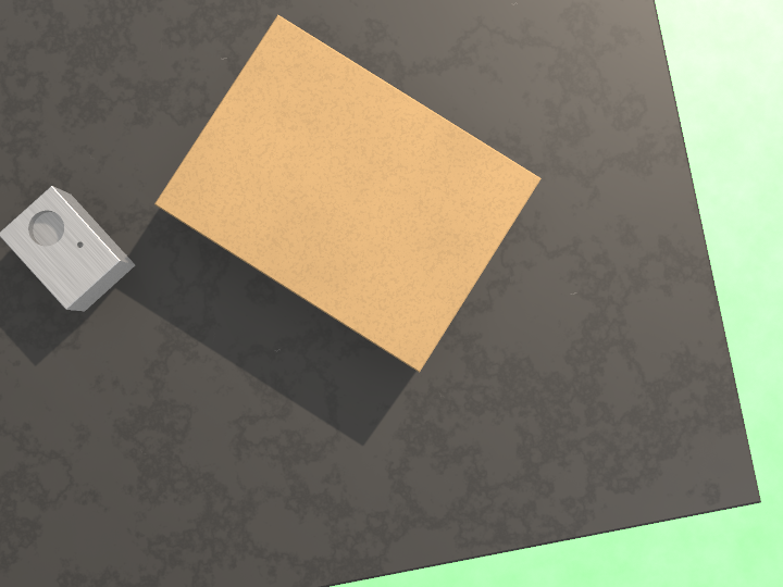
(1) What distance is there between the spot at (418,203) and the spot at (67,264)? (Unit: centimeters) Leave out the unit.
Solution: 23
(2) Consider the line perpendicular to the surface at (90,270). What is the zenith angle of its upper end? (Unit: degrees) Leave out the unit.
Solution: 0
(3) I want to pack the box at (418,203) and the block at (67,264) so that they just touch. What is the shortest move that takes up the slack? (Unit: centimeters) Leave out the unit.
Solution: 4
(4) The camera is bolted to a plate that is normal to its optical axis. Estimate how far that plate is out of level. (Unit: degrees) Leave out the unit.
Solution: 3
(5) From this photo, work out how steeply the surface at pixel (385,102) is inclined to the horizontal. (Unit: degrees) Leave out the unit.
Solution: 0
